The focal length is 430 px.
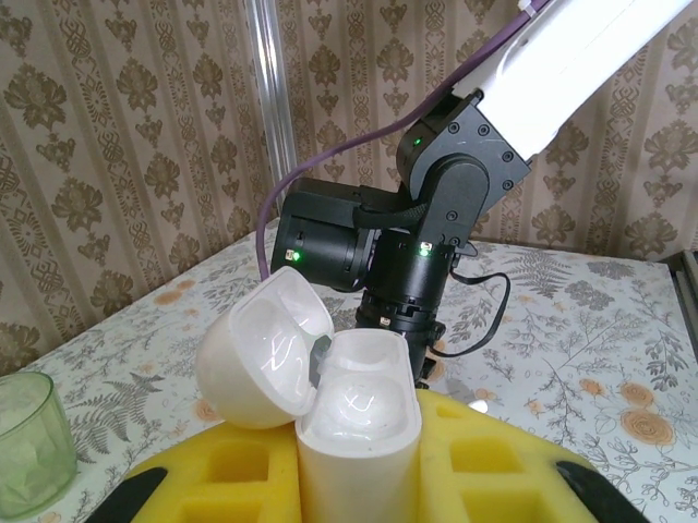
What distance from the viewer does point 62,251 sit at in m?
0.554

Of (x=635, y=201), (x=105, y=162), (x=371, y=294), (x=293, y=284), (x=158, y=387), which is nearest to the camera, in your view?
(x=293, y=284)

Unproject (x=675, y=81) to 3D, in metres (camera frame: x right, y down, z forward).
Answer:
(0.437, -0.245, 0.569)

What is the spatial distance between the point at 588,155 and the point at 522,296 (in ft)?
0.874

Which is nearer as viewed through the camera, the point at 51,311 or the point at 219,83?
the point at 51,311

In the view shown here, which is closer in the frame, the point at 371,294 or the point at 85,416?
the point at 371,294

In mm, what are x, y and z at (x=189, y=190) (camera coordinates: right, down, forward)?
(-280, -124, 726)

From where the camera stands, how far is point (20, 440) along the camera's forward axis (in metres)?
0.307

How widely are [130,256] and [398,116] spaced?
0.508 m

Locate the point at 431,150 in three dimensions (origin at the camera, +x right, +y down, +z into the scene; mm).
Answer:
(46, -66, 250)

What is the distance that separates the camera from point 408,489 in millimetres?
65

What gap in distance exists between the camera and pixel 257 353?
0.066 metres

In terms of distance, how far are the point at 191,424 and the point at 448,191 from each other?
33.5cm

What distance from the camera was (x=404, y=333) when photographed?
29.5 cm

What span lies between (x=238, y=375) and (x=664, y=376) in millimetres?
496

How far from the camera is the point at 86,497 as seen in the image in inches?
13.72

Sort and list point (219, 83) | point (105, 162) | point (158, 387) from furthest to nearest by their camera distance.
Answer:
point (219, 83), point (105, 162), point (158, 387)

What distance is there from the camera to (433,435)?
6.9cm

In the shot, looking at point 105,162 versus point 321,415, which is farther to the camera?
point 105,162

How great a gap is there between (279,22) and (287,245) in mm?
685

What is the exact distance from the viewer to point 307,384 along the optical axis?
0.074 metres

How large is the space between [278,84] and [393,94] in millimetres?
240

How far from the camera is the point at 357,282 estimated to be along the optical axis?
0.961 feet
